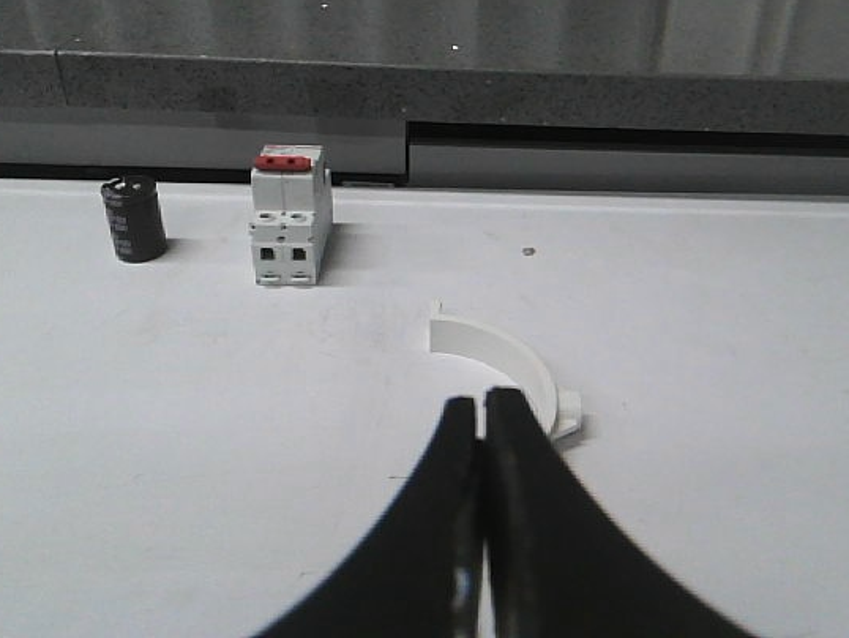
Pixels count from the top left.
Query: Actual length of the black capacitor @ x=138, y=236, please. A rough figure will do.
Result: It's about 5 cm long.
